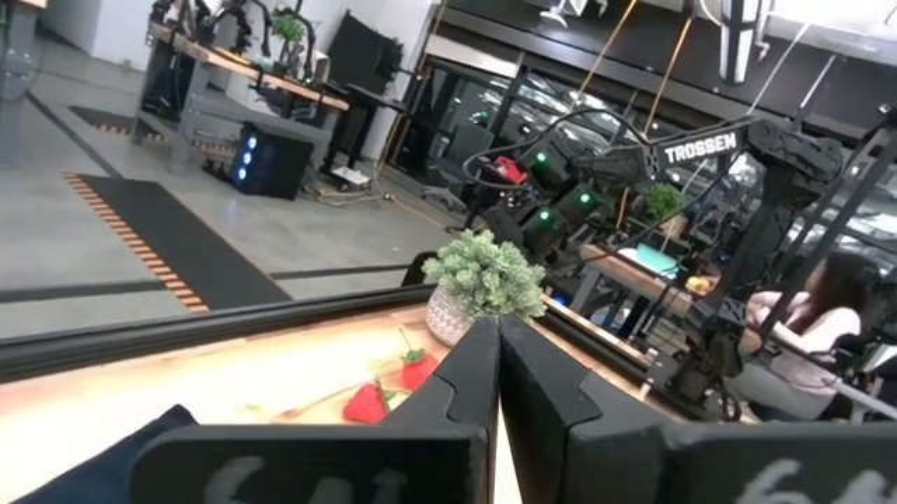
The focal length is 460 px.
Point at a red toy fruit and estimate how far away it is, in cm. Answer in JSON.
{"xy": [366, 410], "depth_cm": 36.5}
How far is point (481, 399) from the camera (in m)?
0.065
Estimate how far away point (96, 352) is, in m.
0.308
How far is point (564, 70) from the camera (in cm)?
460.4
